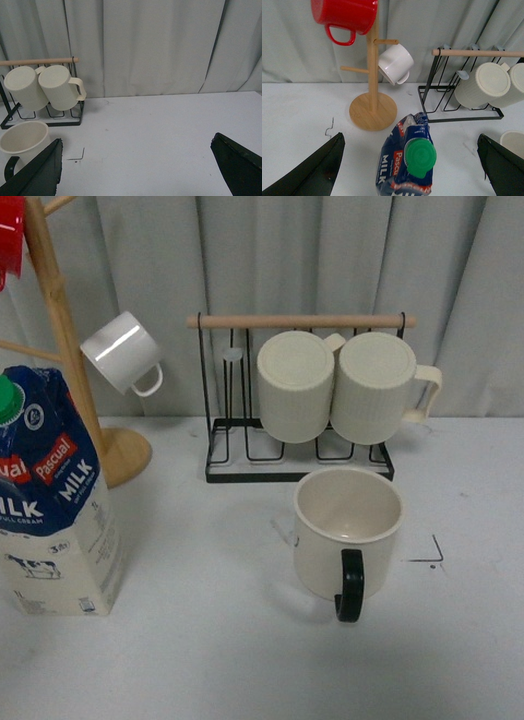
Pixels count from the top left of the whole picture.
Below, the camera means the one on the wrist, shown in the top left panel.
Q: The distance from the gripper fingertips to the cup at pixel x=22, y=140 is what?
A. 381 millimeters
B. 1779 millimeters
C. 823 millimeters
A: A. 381 millimeters
